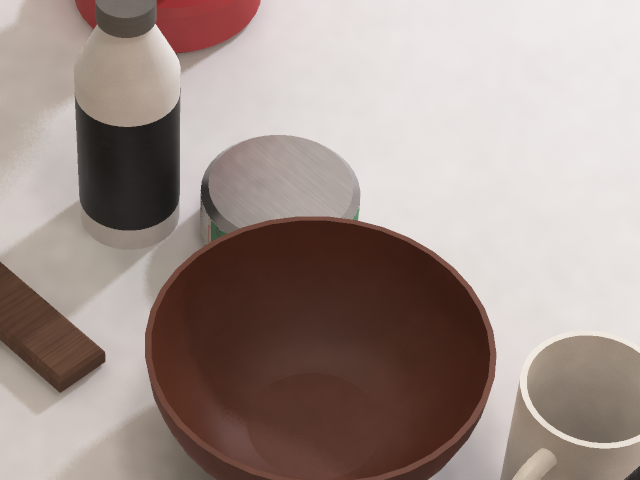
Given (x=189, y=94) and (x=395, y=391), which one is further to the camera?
(x=189, y=94)

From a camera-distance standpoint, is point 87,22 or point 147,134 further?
point 87,22

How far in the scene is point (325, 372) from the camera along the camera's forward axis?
1061 mm

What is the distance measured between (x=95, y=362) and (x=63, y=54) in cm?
24.0

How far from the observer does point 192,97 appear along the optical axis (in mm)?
1200

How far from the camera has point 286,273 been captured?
41.81 inches

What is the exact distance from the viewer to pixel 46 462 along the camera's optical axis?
1019 mm

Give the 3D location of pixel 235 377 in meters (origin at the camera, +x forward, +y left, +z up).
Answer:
(1.051, 0.043, -0.069)

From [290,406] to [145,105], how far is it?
0.167 metres

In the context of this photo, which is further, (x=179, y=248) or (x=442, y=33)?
(x=442, y=33)

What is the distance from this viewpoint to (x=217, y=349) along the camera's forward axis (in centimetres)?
104.9

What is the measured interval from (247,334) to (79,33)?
0.867 ft

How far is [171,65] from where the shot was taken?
3.442 feet

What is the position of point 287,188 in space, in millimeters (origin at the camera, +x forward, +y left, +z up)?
(1106, 17, 27)

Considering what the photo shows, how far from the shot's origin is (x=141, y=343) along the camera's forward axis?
107.4cm

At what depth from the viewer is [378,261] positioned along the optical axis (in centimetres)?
105.6

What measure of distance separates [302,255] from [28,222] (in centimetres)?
16.4

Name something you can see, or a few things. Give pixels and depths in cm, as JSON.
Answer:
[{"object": "bottle", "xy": [128, 127], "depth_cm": 105.1}]
